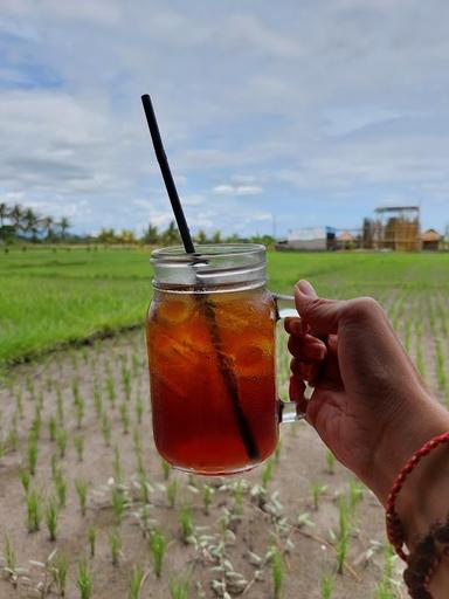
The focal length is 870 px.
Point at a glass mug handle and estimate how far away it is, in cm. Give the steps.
Location: (289, 405)
Opposite edges: (284, 295), (292, 421)
Apparent size = √((292 − 284)² + (421 − 295)²) = 126 px
True size ≈ 7.6 cm
Depth = focal length × true size / apparent size = 870 × 7.6 / 126 = 52.5 cm
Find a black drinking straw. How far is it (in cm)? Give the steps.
Location: (208, 308)
Opposite edges: (145, 94), (254, 459)
Apparent size = √((254 − 145)² + (459 − 94)²) = 381 px
True size ≈ 20.5 cm
Depth = focal length × true size / apparent size = 870 × 20.5 / 381 = 46.8 cm
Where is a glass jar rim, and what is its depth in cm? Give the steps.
Location: (206, 252)
Opposite edges: (151, 255), (264, 247)
Apparent size = √((264 − 151)² + (255 − 247)²) = 113 px
True size ≈ 6.1 cm
Depth = focal length × true size / apparent size = 870 × 6.1 / 113 = 47.0 cm
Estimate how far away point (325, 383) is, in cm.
57.1
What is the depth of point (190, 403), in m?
0.46
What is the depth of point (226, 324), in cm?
46.1
